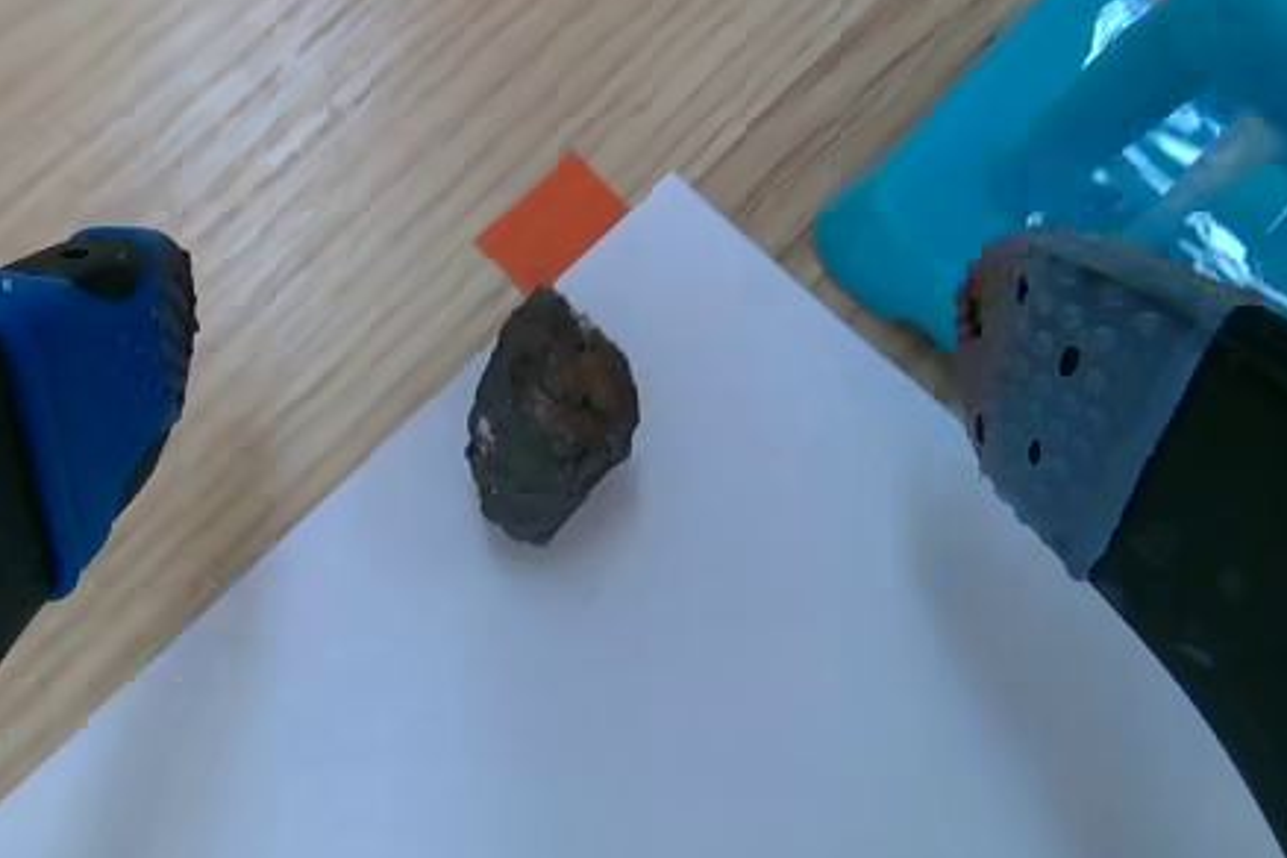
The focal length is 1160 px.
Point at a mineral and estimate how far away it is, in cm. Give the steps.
Pixel: (550, 412)
Endpoints: (476, 485), (610, 340)
Size in pixels = √((610 − 476)² + (485 − 340)²) = 197 px
Actual size ≈ 2.2 cm
Distance from the camera = focal length × actual size / size in pixels = 1160 × 2.2 / 197 = 13.0 cm
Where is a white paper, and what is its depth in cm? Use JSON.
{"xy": [642, 791], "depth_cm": 13.1}
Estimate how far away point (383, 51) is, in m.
0.161
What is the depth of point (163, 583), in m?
0.137
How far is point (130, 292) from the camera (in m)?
0.103
